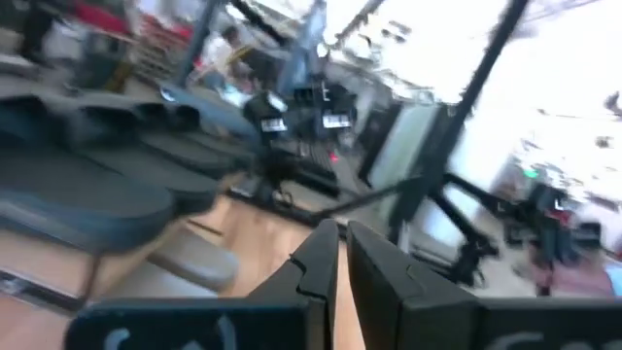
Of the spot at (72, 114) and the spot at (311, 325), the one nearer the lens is the spot at (311, 325).
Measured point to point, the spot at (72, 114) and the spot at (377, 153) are 306.3 cm apart.
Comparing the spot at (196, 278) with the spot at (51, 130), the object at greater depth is the spot at (196, 278).
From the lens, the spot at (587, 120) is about 247.0 cm away.
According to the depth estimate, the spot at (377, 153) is 319.8 cm from the camera.
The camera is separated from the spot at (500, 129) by 269.9 cm.
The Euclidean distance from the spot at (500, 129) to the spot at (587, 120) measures 61.0 cm.
